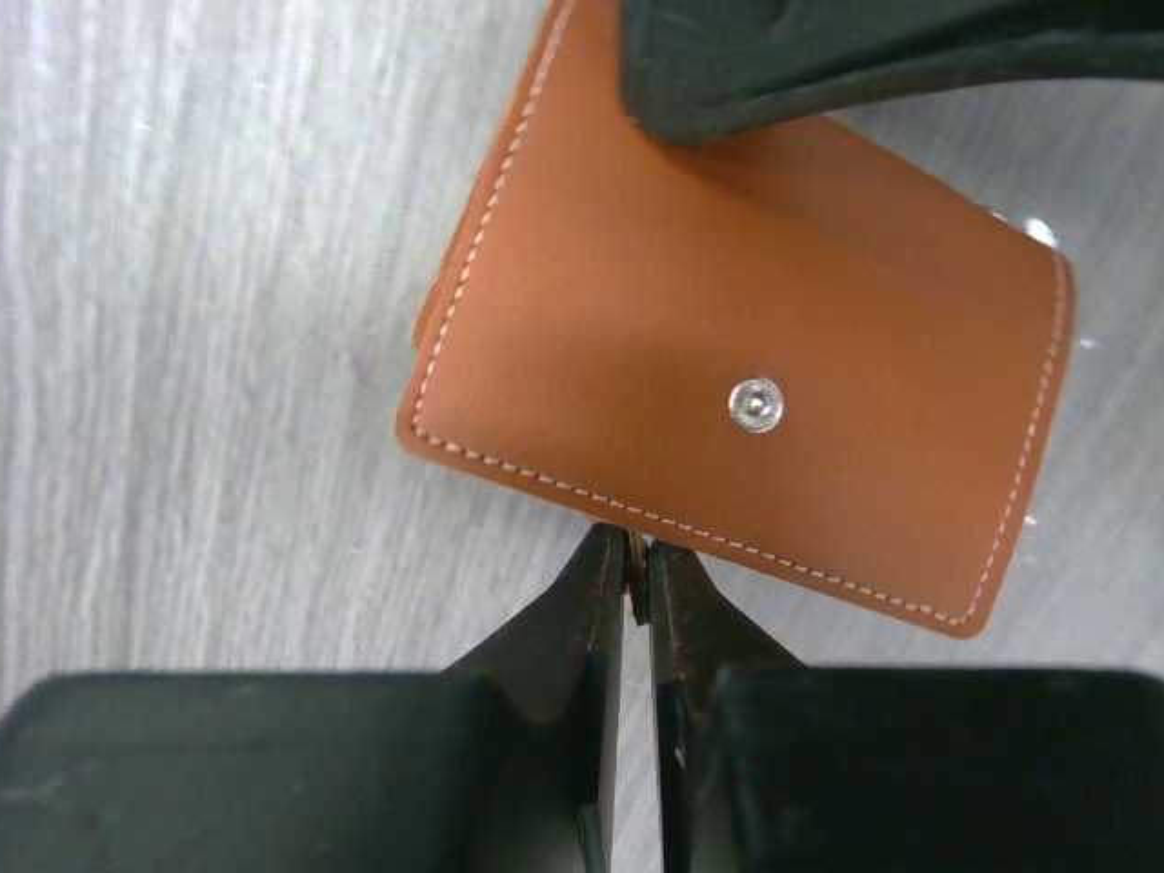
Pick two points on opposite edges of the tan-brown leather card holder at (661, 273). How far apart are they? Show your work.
Real span: about 10.4 cm
Opposite edges: (466, 211), (1051, 411)
Span in the image = sqrt((1051 - 466)^2 + (411 - 211)^2) = 618 px
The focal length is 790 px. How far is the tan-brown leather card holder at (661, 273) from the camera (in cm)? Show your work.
Depth = focal length * real span / span in the image = 790 * 10.4 / 618 = 13.3 cm
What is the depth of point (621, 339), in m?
0.121
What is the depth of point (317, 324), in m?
0.152
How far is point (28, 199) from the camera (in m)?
0.138
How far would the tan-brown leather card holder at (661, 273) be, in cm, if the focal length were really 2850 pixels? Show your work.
Depth = focal length * real span / span in the image = 2850 * 10.4 / 618 = 48.0 cm
